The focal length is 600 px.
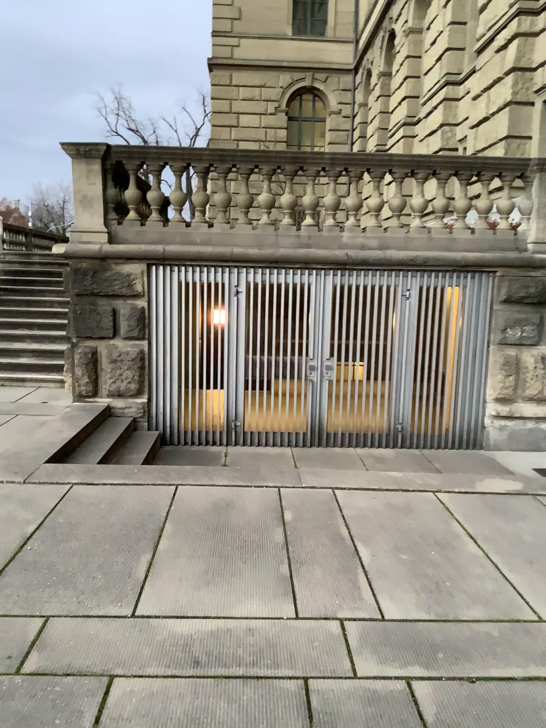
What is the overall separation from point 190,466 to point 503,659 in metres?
2.93

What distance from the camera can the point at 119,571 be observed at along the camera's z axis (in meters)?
3.09

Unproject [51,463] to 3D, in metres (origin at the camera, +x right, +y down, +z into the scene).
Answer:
(-1.72, 0.84, 4.71)

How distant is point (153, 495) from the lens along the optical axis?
4188mm

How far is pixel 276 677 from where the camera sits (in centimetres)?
234

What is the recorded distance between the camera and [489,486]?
4.52 m

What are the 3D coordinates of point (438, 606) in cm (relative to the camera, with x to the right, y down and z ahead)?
(79, 119, 288)

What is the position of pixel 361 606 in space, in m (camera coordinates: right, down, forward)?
(0.42, 1.18, 2.86)

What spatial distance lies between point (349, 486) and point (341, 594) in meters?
1.56

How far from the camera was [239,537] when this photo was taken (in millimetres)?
3564

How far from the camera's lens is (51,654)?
7.94 feet

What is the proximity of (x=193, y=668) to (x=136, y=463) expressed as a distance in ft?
8.60

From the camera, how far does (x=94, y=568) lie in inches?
122

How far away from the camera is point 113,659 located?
2406 millimetres

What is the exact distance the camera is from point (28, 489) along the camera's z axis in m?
4.18

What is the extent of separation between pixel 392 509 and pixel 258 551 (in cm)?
111
